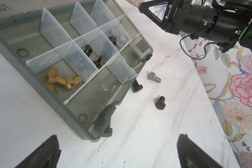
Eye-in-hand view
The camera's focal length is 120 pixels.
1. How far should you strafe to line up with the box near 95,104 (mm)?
Left: 44 mm.
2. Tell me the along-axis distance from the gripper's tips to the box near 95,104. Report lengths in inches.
About 5.0 in.
